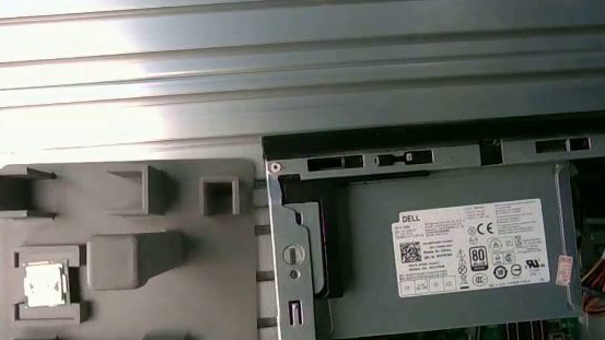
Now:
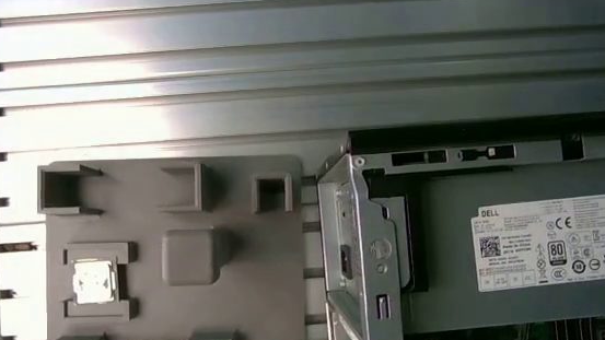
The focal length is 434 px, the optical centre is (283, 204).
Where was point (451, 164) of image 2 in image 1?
[367, 169]
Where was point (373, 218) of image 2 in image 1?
[286, 223]
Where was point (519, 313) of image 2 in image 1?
[439, 319]
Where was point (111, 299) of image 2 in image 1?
[61, 302]
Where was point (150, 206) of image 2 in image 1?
[103, 209]
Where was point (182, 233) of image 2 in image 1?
[106, 238]
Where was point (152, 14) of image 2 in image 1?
[107, 17]
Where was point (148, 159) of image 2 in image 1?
[101, 162]
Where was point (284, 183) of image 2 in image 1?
[232, 186]
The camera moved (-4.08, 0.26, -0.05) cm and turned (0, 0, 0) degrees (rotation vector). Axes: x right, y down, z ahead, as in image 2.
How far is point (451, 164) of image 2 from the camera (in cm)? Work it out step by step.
In image 1: (367, 169)
Lens distortion: small
Without the rotation = (367, 169) rotated by (0, 0, 0) degrees = (367, 169)
Parallax in x = 367 - 451 = -84 px
Pixels from centre = 367 - 283 = 84 px
Depth = (focal length × move right - pixels from centre × move ahead) / parallax = (434 × (-4.08) - 84 × (-0.05)) / (-84) = (-1770.72 - (-4.2)) / (-84) = -1766.52 / (-84) = 21.0 cm
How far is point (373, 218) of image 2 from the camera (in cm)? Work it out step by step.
In image 1: (286, 223)
Lens distortion: small
Without the rotation = (286, 223) rotated by (0, 0, 0) degrees = (286, 223)
Parallax in x = 286 - 373 = -87 px
Pixels from centre = 286 - 283 = 3 px
Depth = (focal length × move right - pixels from centre × move ahead) / parallax = (434 × (-4.08) - 3 × (-0.05)) / (-87) = (-1770.72 - (-0.15)) / (-87) = -1770.57 / (-87) = 20.4 cm
